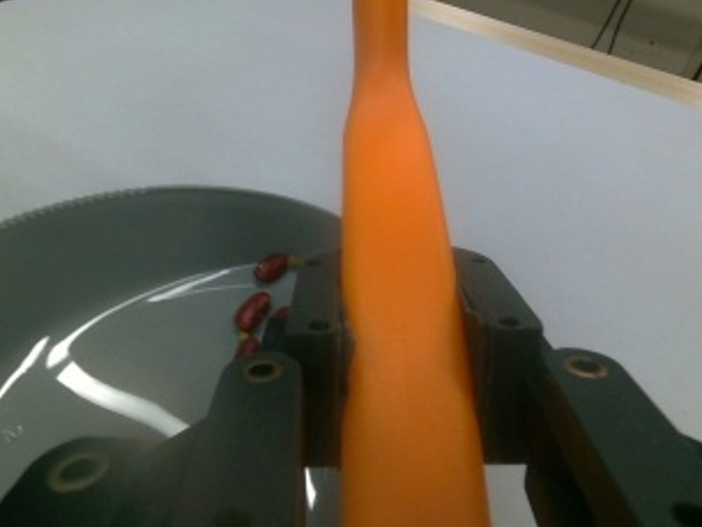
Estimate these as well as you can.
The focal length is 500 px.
Would you say the pan at (31, 364) or the orange shaft at (401, 330) is farther from the camera?
pan
Pixel (194, 498) is it farther from camera than pixel (88, 302)? Reply YES or NO.
NO
Estimate the distance from the camera to pixel (67, 429). Answer in millimetres. Leave out the unit.
146
